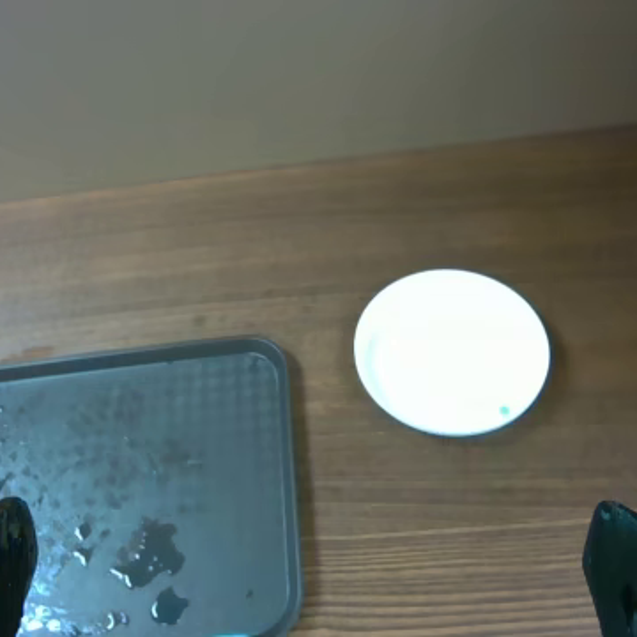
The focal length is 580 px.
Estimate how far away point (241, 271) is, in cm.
69.0
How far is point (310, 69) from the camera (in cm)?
68.5
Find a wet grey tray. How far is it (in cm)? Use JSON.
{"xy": [135, 439], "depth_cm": 56.7}
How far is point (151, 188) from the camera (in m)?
0.804
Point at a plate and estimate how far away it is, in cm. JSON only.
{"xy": [450, 335], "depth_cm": 59.6}
